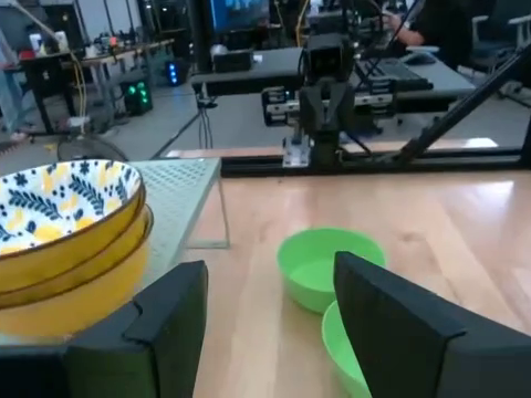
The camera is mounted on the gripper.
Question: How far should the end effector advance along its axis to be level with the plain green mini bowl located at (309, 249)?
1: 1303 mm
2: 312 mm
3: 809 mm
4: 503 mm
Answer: 2: 312 mm

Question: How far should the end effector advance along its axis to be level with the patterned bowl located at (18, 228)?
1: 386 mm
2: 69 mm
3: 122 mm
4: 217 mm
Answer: 3: 122 mm

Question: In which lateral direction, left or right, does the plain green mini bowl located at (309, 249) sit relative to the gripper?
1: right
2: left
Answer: 1: right

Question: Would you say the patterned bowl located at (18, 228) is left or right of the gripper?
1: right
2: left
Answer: 2: left

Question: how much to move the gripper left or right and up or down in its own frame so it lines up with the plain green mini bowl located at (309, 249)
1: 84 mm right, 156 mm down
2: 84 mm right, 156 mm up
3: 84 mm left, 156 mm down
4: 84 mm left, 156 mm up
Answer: 1: 84 mm right, 156 mm down

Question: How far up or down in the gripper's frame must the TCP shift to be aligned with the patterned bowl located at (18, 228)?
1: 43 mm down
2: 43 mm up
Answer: 1: 43 mm down

